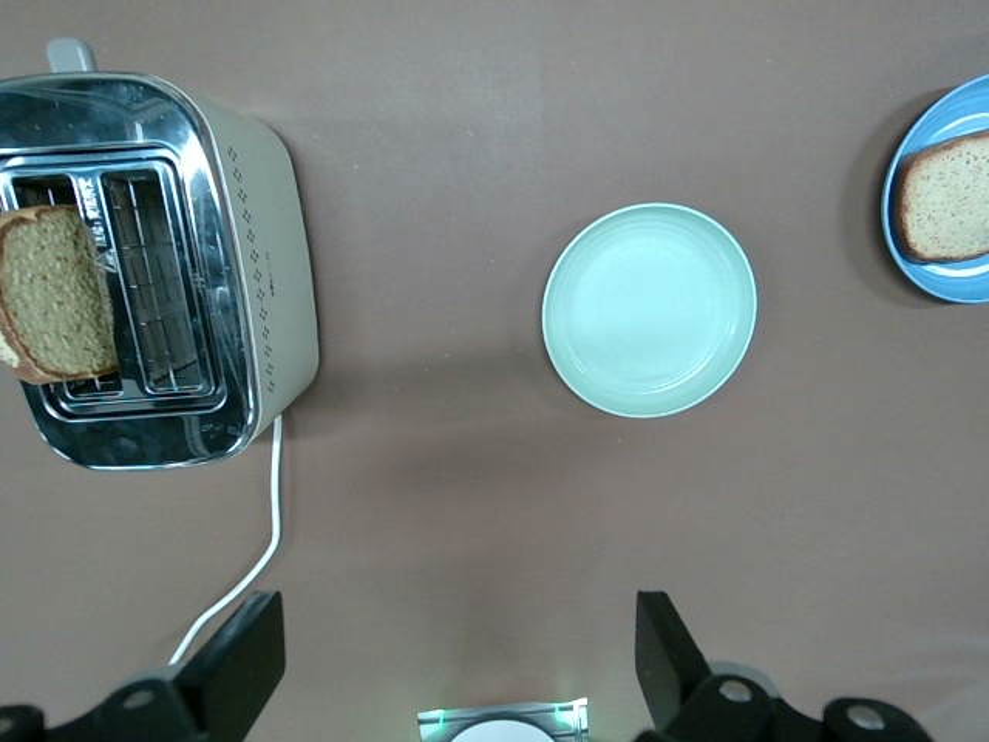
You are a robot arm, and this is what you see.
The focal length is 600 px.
<question>The plate @ (651,289) stays put; to reach it, must the slice move farther from the camera or closer to it?</question>
<answer>Farther</answer>
<question>With the slice as the reference, is the plate @ (651,289) to its left or right in the image?</question>
<answer>Right</answer>
<question>If the plate @ (651,289) were picked up and set down at the toaster, which way would it have moved across the image: left or right?</question>
<answer>Left</answer>
<question>Relative to the camera, is the plate @ (651,289) closer or farther than the toaster?</question>
<answer>Farther</answer>
<question>Using the toaster as the origin, is the slice up or down along the image's vertical axis?</question>
<answer>Down</answer>
<question>Quick one: down or up in the image to get the gripper clear of the plate @ (651,289)?</question>
<answer>Down</answer>
